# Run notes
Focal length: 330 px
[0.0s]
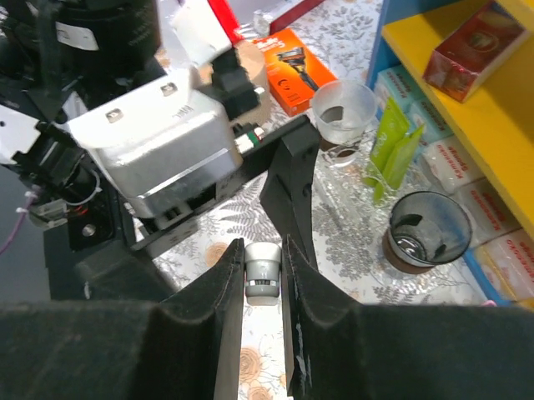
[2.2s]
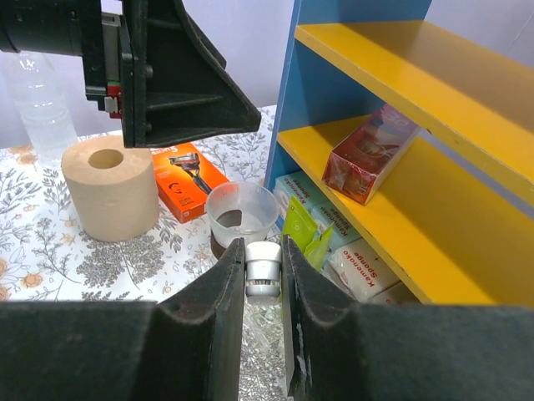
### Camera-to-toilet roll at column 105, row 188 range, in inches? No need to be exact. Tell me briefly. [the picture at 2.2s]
15 inches.

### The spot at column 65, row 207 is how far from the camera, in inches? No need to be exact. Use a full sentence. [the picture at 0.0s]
The camera is 21 inches from the spot at column 65, row 207.

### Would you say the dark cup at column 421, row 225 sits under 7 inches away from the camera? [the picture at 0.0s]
no

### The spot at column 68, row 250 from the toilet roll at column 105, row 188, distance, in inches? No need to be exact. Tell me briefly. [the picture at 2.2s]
5 inches or so.

